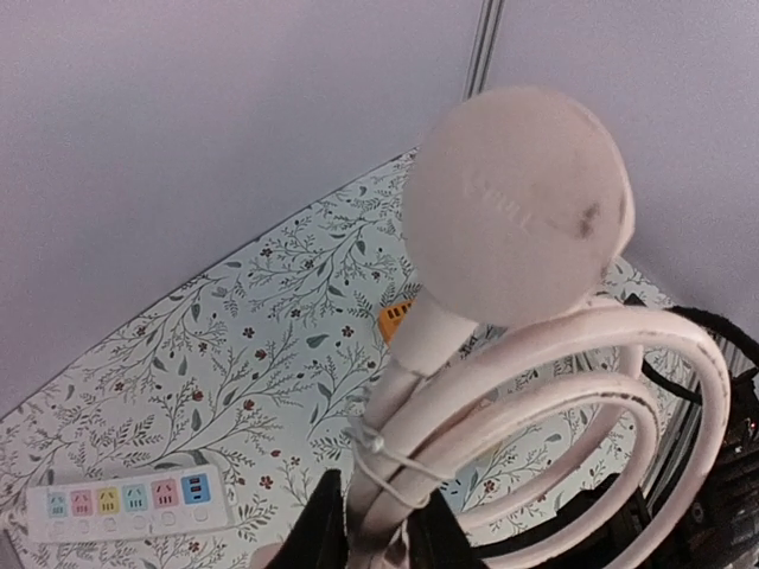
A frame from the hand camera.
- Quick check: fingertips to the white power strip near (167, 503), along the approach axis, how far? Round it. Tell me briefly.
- Something like 17cm.
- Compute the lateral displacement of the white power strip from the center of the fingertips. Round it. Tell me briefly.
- 25cm to the left.
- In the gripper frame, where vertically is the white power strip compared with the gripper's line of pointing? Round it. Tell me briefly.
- Around 31cm down, I think.
